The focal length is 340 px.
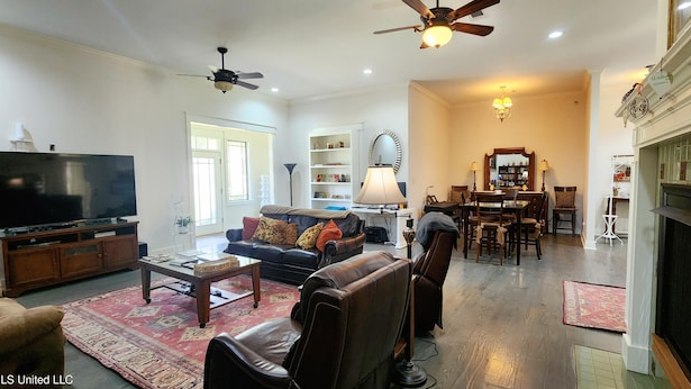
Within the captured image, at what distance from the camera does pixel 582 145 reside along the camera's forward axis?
7.56m

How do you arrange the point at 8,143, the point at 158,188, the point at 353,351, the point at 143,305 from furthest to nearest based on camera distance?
1. the point at 158,188
2. the point at 8,143
3. the point at 143,305
4. the point at 353,351

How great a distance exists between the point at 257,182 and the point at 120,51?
4.71 meters

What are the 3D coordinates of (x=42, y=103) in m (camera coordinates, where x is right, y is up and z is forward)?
(-3.89, 1.16, 4.46)

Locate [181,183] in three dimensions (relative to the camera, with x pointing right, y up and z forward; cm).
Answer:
(-284, 18, 598)

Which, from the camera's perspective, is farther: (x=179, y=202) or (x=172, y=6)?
(x=179, y=202)

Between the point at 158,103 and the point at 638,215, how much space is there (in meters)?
6.28

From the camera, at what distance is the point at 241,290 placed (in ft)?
12.9

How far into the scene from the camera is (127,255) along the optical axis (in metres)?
4.86

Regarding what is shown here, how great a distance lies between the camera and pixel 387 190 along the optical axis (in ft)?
9.29

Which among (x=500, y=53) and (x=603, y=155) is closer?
(x=500, y=53)

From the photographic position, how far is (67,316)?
334 cm

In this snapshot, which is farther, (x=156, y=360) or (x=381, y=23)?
(x=381, y=23)

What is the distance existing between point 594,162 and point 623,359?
4464 millimetres

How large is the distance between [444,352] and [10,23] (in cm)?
575

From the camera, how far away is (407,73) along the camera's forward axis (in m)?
6.05

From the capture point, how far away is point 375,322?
155 cm

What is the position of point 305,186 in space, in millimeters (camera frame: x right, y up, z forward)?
(-948, 198, 8090)

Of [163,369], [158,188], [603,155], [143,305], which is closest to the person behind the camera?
[163,369]

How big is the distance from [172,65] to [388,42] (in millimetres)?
3484

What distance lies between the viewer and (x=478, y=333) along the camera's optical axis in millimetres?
2940

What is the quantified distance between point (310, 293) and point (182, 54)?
4903mm

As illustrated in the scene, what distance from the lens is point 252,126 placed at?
7.31m
